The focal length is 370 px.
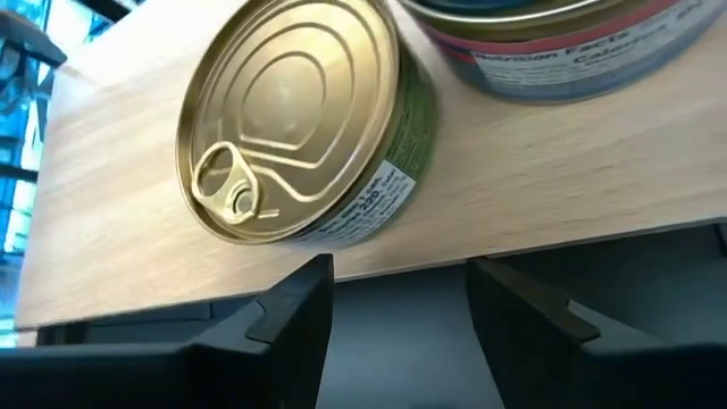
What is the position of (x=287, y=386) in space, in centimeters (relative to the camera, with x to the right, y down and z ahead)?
(-1.4, 3.2, 6.4)

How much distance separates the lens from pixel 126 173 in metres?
0.218

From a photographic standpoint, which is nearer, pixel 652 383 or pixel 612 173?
pixel 652 383

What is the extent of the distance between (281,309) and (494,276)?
49mm

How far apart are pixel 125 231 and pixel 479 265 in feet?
0.662

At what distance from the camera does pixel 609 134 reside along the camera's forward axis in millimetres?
101

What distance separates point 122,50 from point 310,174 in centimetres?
23.2

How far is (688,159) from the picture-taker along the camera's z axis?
9.1cm

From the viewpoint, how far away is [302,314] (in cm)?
7.2

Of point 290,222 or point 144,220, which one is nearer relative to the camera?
point 290,222

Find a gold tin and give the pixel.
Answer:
[302, 125]

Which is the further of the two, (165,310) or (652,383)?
(165,310)

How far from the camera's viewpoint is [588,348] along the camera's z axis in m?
0.056

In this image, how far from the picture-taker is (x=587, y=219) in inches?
3.92

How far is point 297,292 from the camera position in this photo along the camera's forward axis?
0.255ft

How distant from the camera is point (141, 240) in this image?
0.199 meters

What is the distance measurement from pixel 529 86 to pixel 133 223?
0.689ft

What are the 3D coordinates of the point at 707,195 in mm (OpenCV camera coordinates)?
(81, -2, 88)
